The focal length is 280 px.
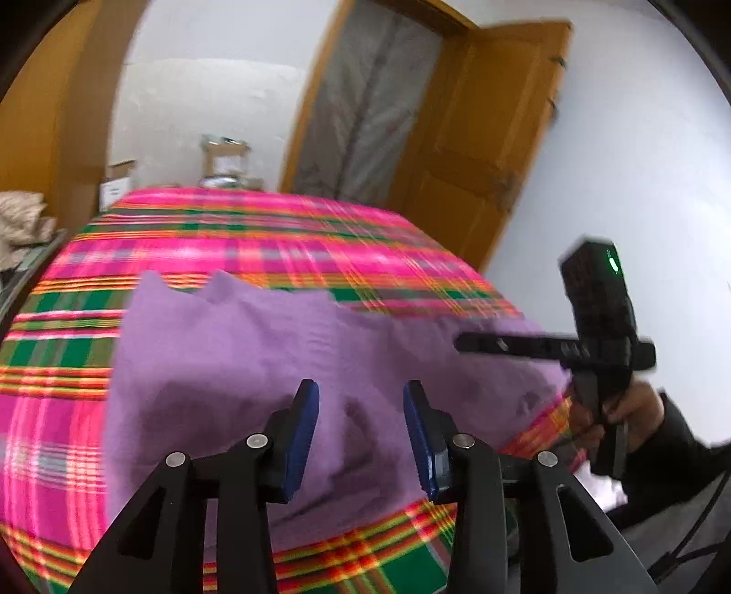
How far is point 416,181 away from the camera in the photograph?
1619mm

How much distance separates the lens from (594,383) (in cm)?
16.3

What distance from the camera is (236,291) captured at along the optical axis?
231 mm

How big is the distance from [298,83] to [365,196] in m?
0.985

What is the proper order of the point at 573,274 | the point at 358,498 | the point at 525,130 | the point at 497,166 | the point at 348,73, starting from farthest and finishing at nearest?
the point at 348,73 → the point at 497,166 → the point at 525,130 → the point at 573,274 → the point at 358,498

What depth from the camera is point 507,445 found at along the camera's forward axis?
8.36 inches

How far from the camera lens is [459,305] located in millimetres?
414

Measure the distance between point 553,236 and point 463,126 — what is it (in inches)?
29.45

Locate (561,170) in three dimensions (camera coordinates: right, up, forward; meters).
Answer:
(0.965, 0.698, 0.988)

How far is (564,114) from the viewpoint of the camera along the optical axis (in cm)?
87.8

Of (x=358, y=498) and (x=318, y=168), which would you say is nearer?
(x=358, y=498)

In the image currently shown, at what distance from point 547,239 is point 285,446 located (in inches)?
56.87

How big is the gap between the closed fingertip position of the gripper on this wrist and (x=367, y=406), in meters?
0.075

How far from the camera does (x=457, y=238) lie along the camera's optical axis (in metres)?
1.315

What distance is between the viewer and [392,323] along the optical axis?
0.294 m

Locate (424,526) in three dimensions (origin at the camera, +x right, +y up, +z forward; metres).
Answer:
(0.040, -0.138, 0.141)

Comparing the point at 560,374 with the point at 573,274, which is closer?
the point at 573,274

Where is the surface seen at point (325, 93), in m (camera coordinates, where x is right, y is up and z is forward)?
(-0.226, 1.315, 1.291)

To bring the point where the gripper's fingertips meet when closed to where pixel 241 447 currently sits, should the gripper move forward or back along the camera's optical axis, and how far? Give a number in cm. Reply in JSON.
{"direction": "back", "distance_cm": 5.9}

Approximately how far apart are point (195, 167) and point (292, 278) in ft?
3.956

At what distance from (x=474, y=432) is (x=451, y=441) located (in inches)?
6.53

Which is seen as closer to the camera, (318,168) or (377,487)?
(377,487)

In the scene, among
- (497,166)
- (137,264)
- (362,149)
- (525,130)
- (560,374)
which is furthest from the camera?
(362,149)

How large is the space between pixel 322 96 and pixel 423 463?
1.834 meters

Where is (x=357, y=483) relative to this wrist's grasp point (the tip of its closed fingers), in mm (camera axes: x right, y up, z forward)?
(-3, -71, 22)

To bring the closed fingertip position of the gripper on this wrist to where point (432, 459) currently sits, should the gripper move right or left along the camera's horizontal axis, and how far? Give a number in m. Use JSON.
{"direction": "right", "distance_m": 0.021}

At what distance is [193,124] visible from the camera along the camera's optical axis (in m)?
0.910
